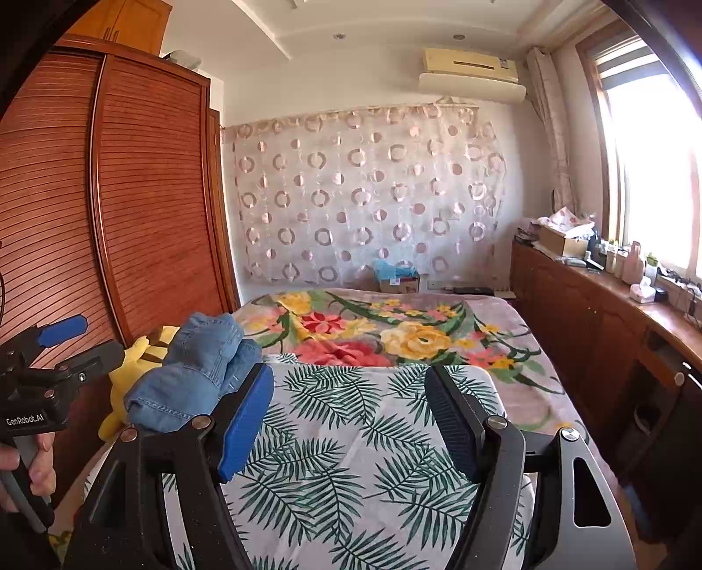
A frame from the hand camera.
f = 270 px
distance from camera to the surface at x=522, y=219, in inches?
70.6in
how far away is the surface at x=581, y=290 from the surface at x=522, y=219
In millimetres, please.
897mm
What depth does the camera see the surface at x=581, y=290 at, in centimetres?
112.2cm
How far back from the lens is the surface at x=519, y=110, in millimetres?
1541mm
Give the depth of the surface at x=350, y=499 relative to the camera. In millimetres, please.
310mm
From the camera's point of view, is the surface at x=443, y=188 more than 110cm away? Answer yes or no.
yes
